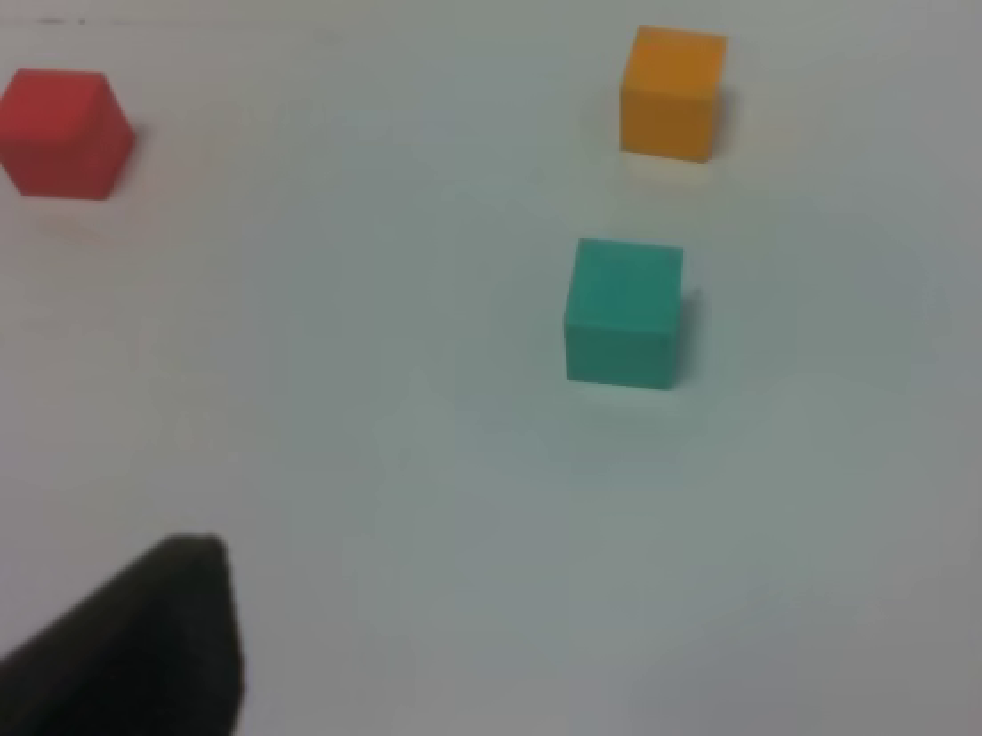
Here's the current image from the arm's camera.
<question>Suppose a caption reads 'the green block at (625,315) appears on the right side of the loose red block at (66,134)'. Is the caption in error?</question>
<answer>No.</answer>
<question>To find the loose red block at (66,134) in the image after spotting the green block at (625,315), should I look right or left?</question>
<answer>Left.</answer>
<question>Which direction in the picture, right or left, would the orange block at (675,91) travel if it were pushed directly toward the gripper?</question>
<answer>Left.</answer>
